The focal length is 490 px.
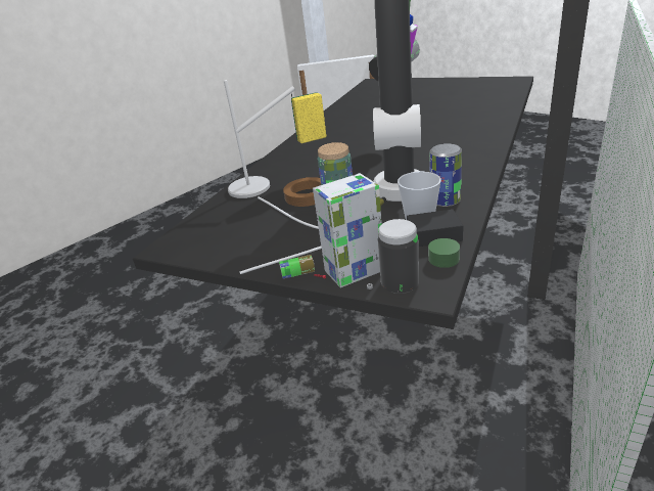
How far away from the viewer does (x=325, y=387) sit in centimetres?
181.5

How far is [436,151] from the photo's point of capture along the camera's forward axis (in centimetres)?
101.8

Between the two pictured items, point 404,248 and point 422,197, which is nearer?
point 404,248

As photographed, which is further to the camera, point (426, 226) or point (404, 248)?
point (426, 226)

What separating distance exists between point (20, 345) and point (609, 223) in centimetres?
241.2

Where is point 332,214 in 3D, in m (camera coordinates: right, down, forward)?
(0.009, -0.050, 0.786)

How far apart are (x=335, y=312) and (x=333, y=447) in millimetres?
681

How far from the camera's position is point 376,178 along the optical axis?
3.770 ft

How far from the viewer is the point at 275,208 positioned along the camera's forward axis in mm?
1151

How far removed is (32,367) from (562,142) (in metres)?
2.309

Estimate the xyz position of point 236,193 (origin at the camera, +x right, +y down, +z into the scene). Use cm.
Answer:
(-22.7, -12.9, 122.3)

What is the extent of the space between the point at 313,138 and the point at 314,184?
0.124 metres

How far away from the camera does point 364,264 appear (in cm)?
86.3

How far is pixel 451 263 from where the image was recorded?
87.3cm

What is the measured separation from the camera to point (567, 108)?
5.417 ft

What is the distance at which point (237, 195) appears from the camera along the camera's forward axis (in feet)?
4.012

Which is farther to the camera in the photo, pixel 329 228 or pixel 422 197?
pixel 422 197

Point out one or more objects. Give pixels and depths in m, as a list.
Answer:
- can (448, 172): 1.019 m
- cylinder (444, 253): 0.868 m
- cup (419, 197): 0.970 m
- box (436, 226): 0.933 m
